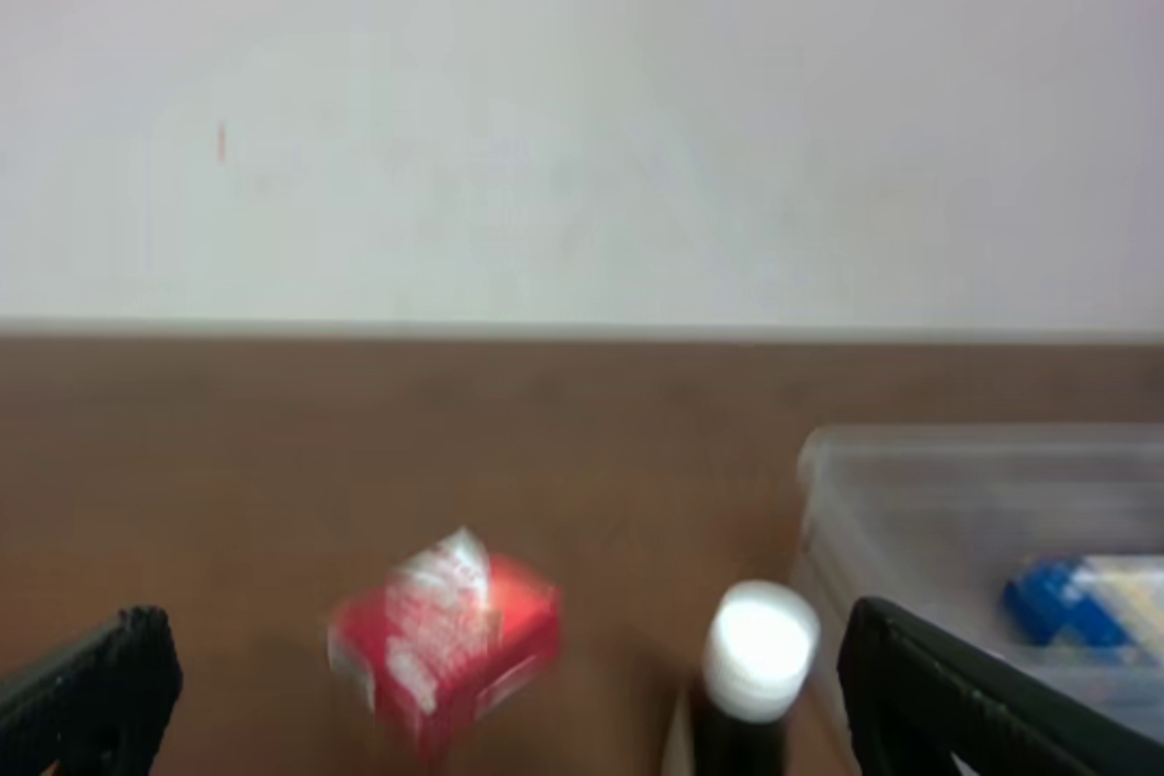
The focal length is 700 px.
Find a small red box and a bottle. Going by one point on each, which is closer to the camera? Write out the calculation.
Small red box: at (440, 639), depth ≈ 30.6 cm
Bottle: at (738, 697), depth ≈ 21.2 cm
Comparison: 21.2 < 30.6
Closer: bottle
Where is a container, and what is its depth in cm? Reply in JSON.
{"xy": [964, 499], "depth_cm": 38.6}
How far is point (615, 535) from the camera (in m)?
0.422
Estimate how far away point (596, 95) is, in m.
0.567
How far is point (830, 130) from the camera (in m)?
0.579
